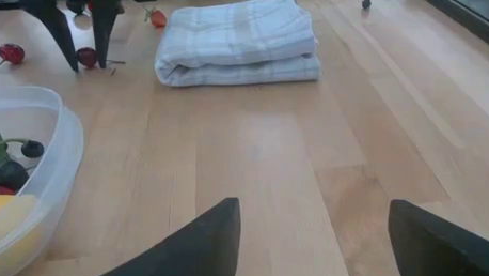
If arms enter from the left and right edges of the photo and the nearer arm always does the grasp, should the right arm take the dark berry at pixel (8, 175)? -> No
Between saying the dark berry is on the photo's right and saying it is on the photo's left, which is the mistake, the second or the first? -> The first
